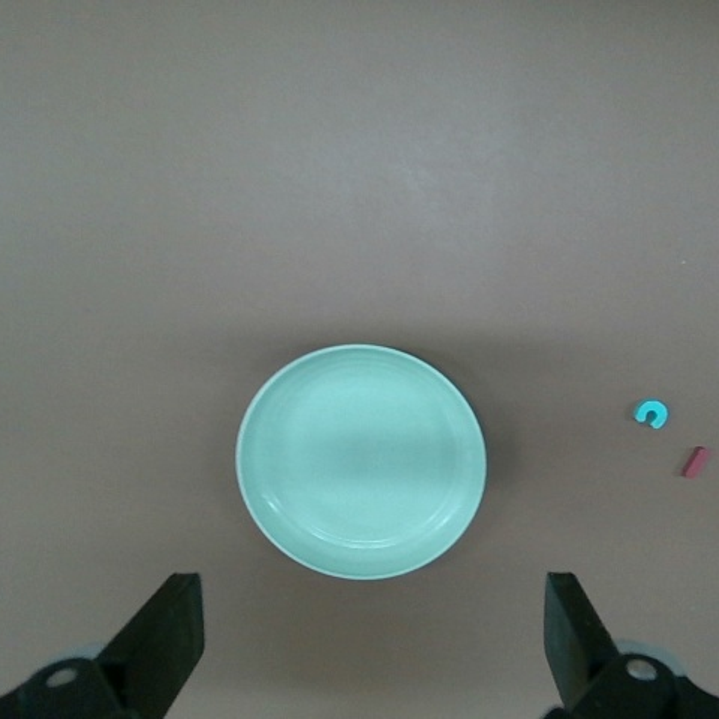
Input: Determine how far the end effector tips are from the green plate seen at (360, 460).
A: 3.7 centimeters
B: 32.0 centimeters
C: 15.5 centimeters
D: 7.5 centimeters
Output: B
